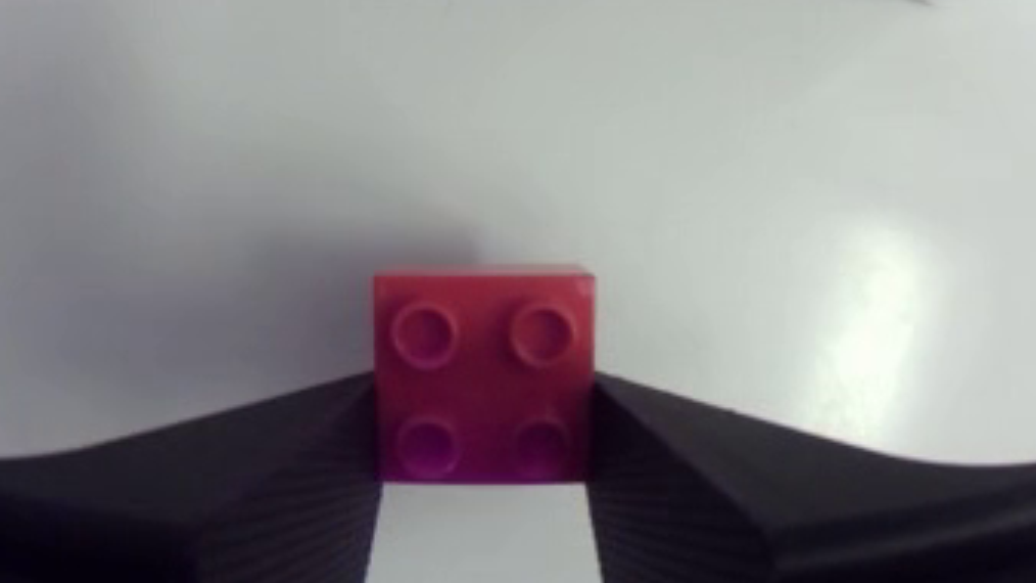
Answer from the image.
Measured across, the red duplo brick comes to 0.031 meters.
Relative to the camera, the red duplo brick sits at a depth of 0.097 meters.
